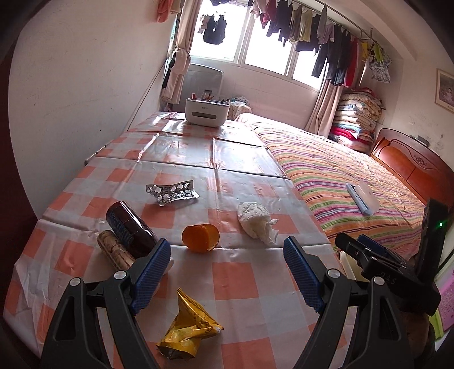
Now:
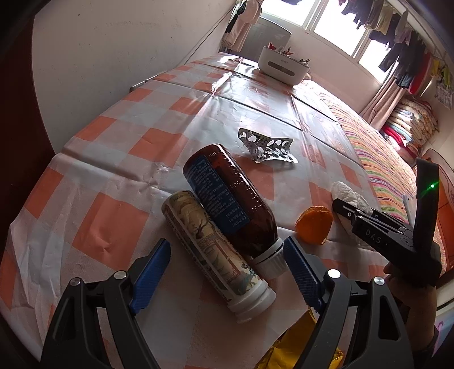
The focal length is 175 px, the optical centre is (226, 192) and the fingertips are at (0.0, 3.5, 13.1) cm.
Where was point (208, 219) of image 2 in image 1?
[117, 242]
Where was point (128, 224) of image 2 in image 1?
[83, 254]
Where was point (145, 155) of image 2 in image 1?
[90, 215]
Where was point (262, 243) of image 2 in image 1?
[141, 251]
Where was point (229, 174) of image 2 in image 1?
[124, 216]
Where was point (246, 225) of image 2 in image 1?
[132, 242]
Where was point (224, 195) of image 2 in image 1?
[121, 228]
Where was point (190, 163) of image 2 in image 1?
[107, 214]
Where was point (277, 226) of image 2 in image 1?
[172, 244]
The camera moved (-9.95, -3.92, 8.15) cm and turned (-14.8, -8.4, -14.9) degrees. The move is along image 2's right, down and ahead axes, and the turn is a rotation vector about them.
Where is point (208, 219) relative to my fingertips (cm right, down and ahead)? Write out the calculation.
In image 1: (117, 242)
Lens distortion: too large to triangulate
Depth by eye ≈ 12.0 cm
Right of the camera = (x - centre x) * depth / focal length = (208 - 226) * 12.0 / 175 = -1.2 cm
Down from the camera = (y - centre y) * depth / focal length = (219 - 192) * 12.0 / 175 = 1.9 cm
Offset = (right, down, depth) - fingertips = (-1.2, 1.9, 12.0) - (0.0, 3.5, 13.1) = (-1.2, -1.6, -1.1) cm
Is that point where the fingertips would close? no
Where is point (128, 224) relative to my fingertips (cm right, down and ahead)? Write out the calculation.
In image 1: (83, 254)
Lens distortion: too large to triangulate
Depth by eye ≈ 12.3 cm
Right of the camera ≈ -7.9 cm
Down from the camera ≈ 2.6 cm
Offset = (right, down, depth) - fingertips = (-7.9, 2.6, 12.3) - (0.0, 3.5, 13.1) = (-7.9, -0.9, -0.8) cm
Is that point where the fingertips would close? no
